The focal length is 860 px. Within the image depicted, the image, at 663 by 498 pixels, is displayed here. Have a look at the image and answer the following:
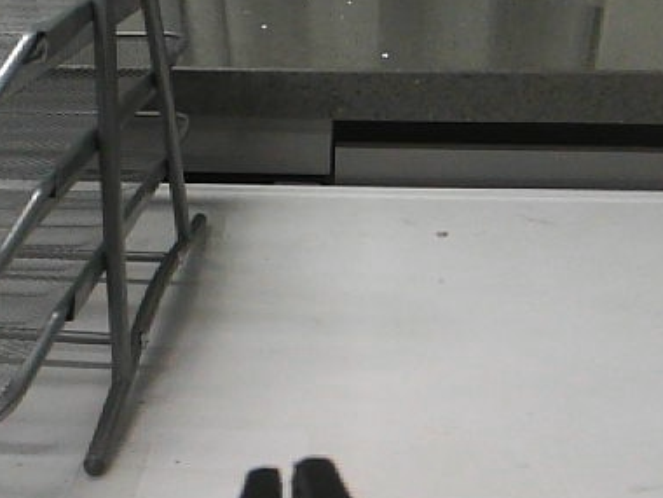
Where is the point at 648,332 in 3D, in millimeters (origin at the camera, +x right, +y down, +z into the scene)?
(181, 48, 504)

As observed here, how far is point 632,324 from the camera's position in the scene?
51.3cm

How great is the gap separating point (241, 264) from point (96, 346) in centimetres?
12.9

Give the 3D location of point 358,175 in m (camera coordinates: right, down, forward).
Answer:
(0.022, -0.059, 0.702)

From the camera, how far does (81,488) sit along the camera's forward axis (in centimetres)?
37.4

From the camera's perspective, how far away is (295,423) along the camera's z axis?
1.379 ft

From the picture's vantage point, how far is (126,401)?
421 mm

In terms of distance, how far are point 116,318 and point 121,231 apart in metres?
0.044

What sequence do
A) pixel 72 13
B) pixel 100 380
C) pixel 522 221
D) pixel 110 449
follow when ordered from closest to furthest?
pixel 72 13 < pixel 110 449 < pixel 100 380 < pixel 522 221

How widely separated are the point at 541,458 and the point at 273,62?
0.400 meters

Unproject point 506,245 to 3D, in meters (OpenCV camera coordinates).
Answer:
(0.121, -0.002, 0.605)

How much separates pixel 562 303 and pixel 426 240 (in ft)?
0.376

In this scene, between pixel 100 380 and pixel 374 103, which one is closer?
pixel 100 380

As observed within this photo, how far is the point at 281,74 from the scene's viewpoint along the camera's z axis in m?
0.658

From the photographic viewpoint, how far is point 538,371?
0.466 meters

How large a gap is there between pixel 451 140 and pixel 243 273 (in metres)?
0.224

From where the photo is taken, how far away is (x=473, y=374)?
18.17 inches

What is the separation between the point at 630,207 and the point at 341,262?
238 millimetres

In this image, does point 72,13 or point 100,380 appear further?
point 100,380

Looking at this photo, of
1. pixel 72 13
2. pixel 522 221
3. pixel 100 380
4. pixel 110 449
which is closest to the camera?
pixel 72 13

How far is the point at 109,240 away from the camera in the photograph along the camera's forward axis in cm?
40.7

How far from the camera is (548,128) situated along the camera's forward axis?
2.229 ft

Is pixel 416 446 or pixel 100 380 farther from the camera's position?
pixel 100 380
